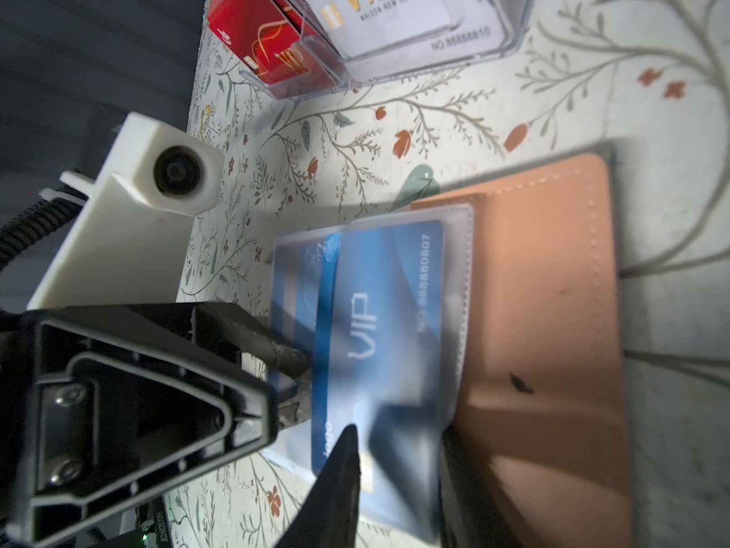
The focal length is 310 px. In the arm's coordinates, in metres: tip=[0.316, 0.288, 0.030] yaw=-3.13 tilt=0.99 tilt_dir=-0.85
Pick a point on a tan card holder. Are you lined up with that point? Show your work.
Tan card holder: pixel (547, 440)
Going straight down, the gripper lands at: (395, 442)
Offset right in the image ≈ 0.042 m
Offset up in the image ≈ 0.007 m
Image right, in the arm's axes = (cos(yaw), sin(yaw)) = (cos(-3.13), sin(-3.13)) = (-1.000, -0.012)
Image up, in the arm's axes = (-sin(yaw), cos(yaw)) = (0.012, -1.000)
Move = offset right · image right + offset up · image up = 0.042 · (-1.000, -0.012) + 0.007 · (0.012, -1.000) = (-0.042, -0.008) m
Goal = tip + move = (0.316, 0.288) + (-0.042, -0.008) = (0.274, 0.280) m
Distance to move = √((-0.042)² + (-0.008)²) = 0.043 m
Lined up (within 0.02 m)? 0.043 ≥ 0.02, so no
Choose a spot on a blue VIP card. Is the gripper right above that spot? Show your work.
Blue VIP card: pixel (379, 293)
Going straight down, the gripper lands at: (395, 442)
Offset right in the image ≈ -0.001 m
Offset up in the image ≈ 0.043 m
Image right, in the arm's axes = (cos(yaw), sin(yaw)) = (cos(-3.13), sin(-3.13)) = (-1.000, -0.012)
Image up, in the arm's axes = (-sin(yaw), cos(yaw)) = (0.012, -1.000)
Move = offset right · image right + offset up · image up = -0.001 · (-1.000, -0.012) + 0.043 · (0.012, -1.000) = (0.002, -0.043) m
Goal = tip + move = (0.316, 0.288) + (0.002, -0.043) = (0.318, 0.245) m
Distance to move = √(0.002² + (-0.043)²) = 0.043 m
Lined up (within 0.02 m)? 0.043 ≥ 0.02, so no
